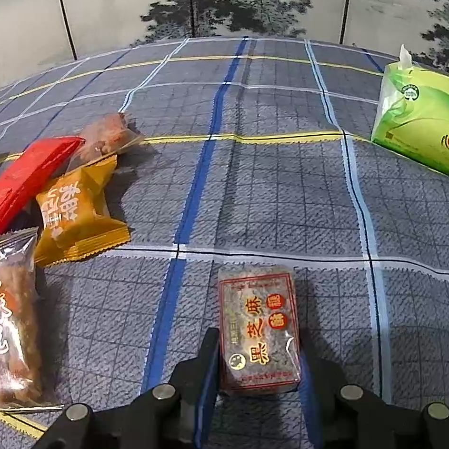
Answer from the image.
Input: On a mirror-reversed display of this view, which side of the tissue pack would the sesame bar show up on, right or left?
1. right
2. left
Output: 1
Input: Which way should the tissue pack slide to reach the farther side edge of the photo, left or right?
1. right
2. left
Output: 2
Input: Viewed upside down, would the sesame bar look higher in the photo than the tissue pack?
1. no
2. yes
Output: 2
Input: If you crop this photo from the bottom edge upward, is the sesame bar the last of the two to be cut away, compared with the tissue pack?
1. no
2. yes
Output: 1
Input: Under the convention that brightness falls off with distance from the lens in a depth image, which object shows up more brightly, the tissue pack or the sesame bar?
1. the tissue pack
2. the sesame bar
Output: 2
